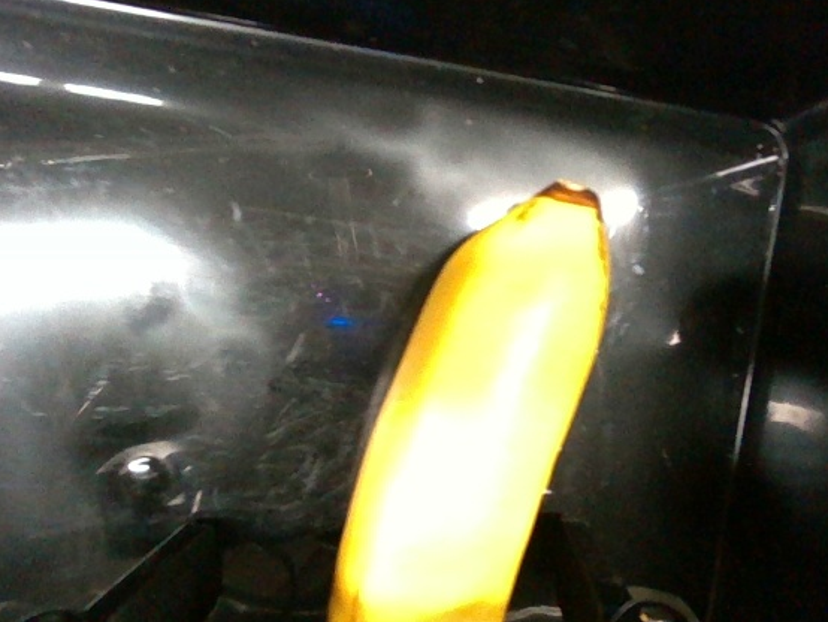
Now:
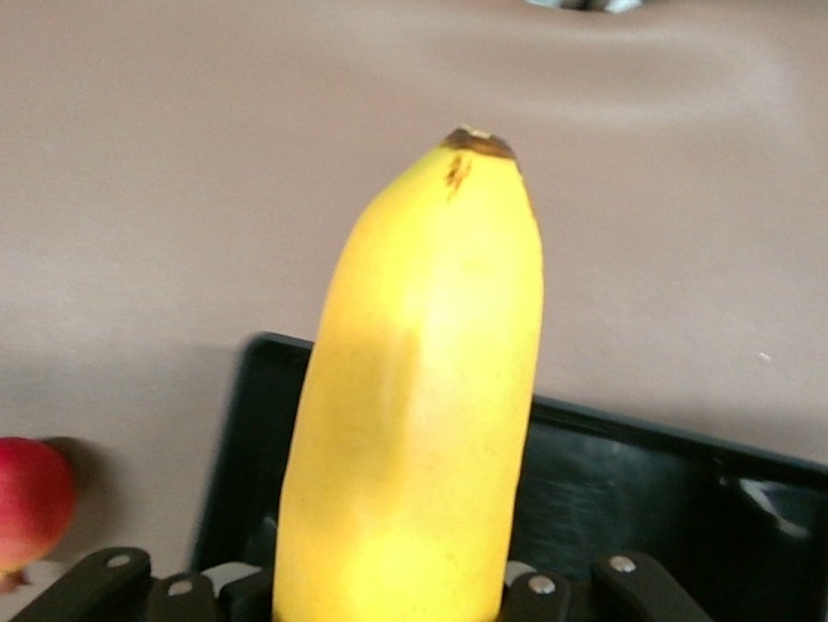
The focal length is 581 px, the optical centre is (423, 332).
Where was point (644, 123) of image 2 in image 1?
out of view
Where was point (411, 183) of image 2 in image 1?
moved
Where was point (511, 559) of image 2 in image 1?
on the gripper
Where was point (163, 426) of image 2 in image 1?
out of view
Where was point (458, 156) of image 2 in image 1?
moved
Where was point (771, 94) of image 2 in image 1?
out of view
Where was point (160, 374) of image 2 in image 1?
out of view
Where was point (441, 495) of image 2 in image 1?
moved
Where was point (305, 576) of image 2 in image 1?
moved
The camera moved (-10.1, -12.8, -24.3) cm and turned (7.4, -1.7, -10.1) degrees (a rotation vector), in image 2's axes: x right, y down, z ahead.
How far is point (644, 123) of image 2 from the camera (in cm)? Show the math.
Same point in image 1: out of view, so can't triangulate
Estimated depth ~ 40.2 cm
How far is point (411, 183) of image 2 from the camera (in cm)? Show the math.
Same point in image 1: it moved, so can't triangulate
Estimated depth ~ 11.4 cm
